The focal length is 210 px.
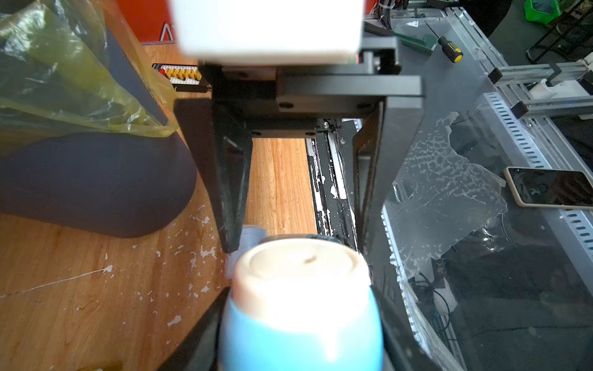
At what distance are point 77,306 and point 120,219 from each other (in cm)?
15.6

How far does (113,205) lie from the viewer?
0.255 meters

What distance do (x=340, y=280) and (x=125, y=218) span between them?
0.341 metres

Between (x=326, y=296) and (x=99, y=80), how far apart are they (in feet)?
0.802

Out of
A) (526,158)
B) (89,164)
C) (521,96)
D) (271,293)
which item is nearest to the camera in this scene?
(271,293)

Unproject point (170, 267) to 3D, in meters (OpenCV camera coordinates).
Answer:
(-0.209, 0.134, 0.335)

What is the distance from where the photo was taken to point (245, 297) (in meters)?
0.064

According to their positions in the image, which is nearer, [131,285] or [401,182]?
[131,285]

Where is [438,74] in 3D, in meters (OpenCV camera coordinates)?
(0.361, -0.257, 0.543)

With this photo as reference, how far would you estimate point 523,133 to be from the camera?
1.533 ft

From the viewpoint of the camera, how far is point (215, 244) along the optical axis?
0.352 m

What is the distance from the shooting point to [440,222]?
1.235 ft

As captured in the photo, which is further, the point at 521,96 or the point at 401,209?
the point at 521,96

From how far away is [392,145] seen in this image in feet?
0.307

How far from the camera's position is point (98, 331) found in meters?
0.298

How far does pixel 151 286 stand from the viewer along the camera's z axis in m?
0.324

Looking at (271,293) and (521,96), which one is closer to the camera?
(271,293)

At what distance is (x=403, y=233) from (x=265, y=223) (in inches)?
9.64

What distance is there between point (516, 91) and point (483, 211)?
0.359 metres

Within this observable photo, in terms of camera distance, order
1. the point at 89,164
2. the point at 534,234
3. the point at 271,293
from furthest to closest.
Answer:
the point at 534,234 > the point at 89,164 > the point at 271,293

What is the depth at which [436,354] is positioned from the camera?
0.294m

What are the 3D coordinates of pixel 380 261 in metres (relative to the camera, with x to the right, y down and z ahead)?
(0.134, 0.127, 0.346)

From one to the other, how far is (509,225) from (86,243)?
2.428ft
